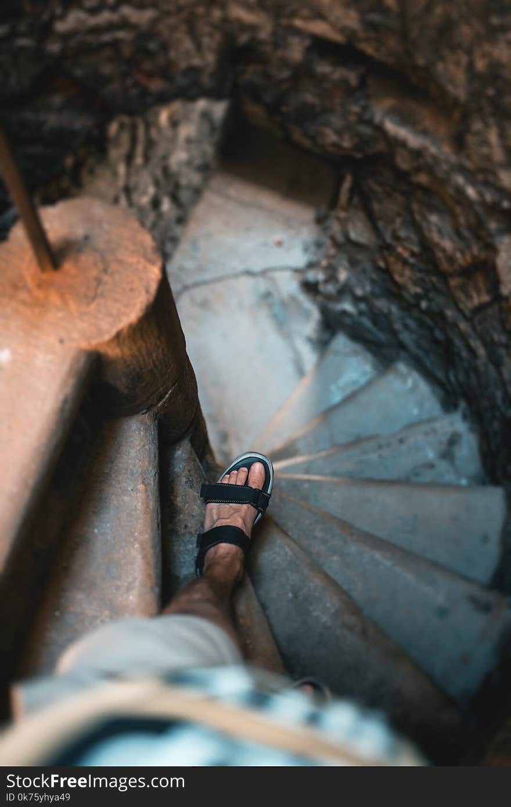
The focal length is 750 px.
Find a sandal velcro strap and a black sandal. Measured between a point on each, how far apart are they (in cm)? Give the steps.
Sandal velcro strap: at (235, 495), depth ~ 125.1 cm
Black sandal: at (234, 499), depth ~ 124.8 cm
Offset across the image ~ 0.6 cm
Depth offset = 125.1 - 124.8 = 0.3 cm
Straight-line distance = sqrt(offset across the image**2 + depth offset**2) = sqrt(0.6**2 + 0.3**2) = 0.7 cm
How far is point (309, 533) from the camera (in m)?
1.316
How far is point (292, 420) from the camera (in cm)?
183.0
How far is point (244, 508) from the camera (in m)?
1.246
